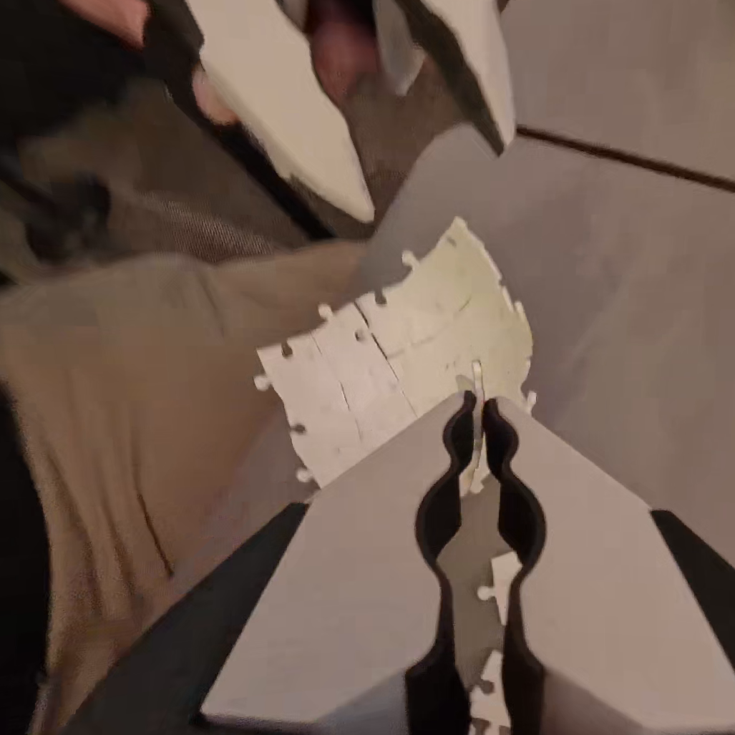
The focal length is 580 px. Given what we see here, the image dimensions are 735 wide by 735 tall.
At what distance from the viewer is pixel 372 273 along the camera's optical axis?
1.054 ft

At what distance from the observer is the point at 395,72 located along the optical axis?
22.7 centimetres

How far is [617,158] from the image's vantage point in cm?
29.5

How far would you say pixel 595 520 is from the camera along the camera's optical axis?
0.278 feet

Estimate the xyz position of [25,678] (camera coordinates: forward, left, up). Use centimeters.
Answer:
(33.0, 18.1, -17.3)

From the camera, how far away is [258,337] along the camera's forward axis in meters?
0.397

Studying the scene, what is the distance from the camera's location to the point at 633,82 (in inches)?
11.99

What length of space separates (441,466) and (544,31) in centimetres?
32.7

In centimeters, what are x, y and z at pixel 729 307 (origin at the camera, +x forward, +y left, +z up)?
(22.8, -15.4, 2.5)

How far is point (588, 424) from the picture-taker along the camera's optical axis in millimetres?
236

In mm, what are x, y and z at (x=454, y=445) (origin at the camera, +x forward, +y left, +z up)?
(110, -17, -16)

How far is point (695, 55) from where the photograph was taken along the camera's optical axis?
0.964 ft

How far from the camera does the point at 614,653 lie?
62mm
